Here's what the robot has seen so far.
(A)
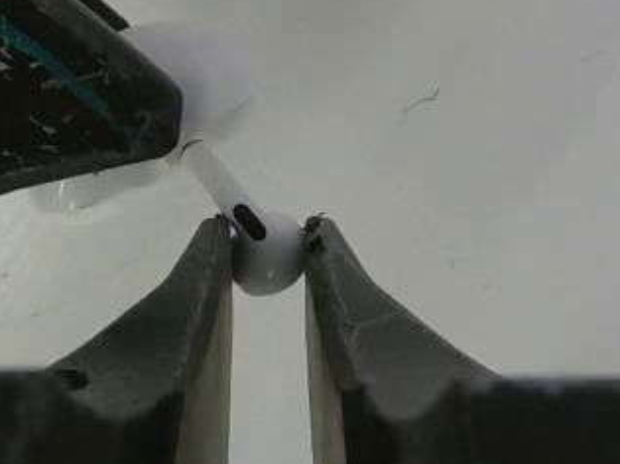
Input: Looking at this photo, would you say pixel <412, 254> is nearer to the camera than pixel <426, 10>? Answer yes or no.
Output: no
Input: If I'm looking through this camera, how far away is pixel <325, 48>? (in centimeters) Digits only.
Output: 27.8
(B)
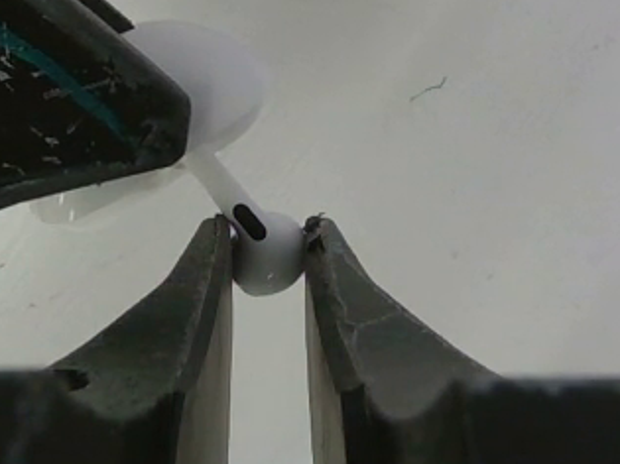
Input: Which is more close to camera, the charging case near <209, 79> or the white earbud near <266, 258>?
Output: charging case
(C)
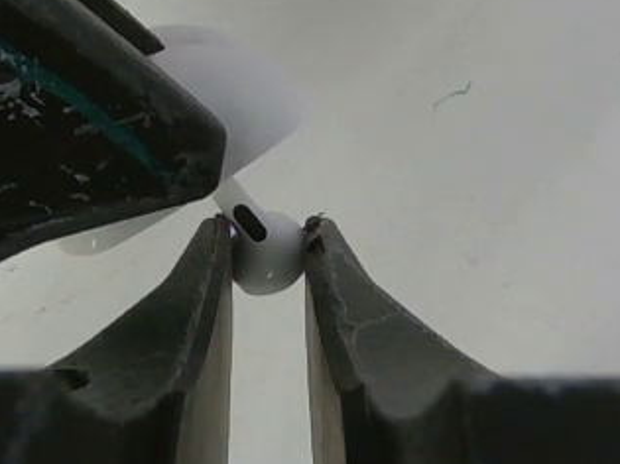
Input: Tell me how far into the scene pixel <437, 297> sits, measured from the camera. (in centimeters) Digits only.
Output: 34.3
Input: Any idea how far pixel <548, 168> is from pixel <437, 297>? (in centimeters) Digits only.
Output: 7.3
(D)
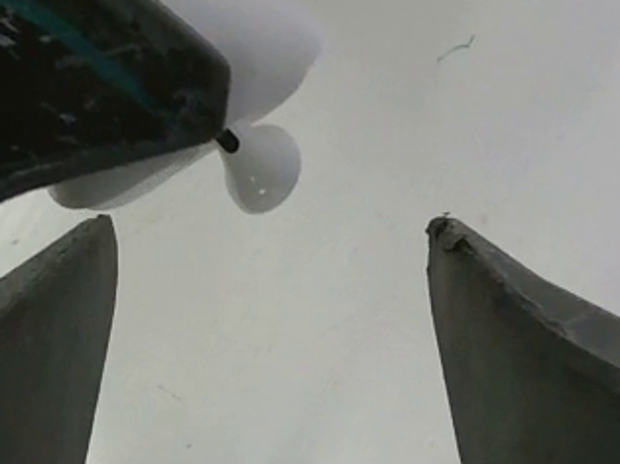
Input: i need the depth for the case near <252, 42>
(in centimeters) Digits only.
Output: 10.2
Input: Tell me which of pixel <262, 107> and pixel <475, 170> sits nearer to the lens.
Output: pixel <262, 107>
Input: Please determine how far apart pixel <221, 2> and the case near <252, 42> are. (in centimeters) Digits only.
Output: 0.7
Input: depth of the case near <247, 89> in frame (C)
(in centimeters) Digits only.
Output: 11.5
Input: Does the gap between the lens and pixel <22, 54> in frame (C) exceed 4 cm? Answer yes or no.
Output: yes
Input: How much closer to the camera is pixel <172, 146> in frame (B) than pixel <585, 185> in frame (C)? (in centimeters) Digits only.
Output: 22.3
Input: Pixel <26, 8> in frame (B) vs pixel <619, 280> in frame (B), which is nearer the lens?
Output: pixel <26, 8> in frame (B)
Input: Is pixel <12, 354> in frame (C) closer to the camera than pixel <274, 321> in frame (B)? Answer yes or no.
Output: yes
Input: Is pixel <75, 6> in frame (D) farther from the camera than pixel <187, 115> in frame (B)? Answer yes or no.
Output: no
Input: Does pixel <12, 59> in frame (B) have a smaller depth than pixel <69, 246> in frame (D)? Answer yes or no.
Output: yes
